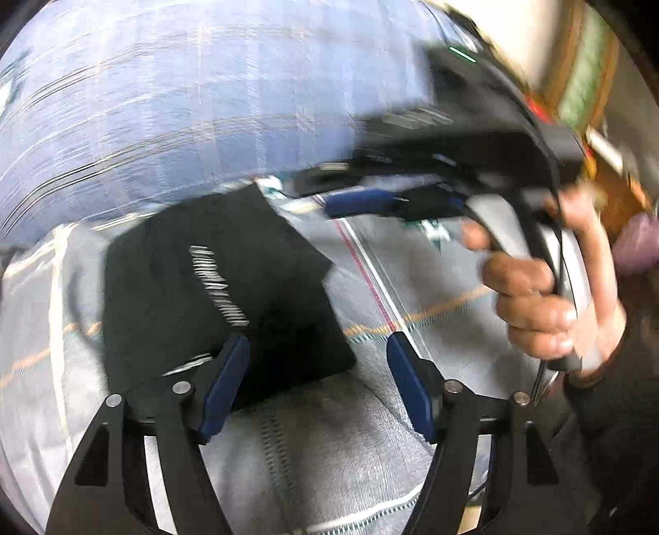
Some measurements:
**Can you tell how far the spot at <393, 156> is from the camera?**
Maybe 0.109 metres.

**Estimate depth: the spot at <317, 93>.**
Close to 0.338 metres.

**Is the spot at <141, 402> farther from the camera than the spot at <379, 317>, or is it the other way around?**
The farther one is the spot at <379, 317>.

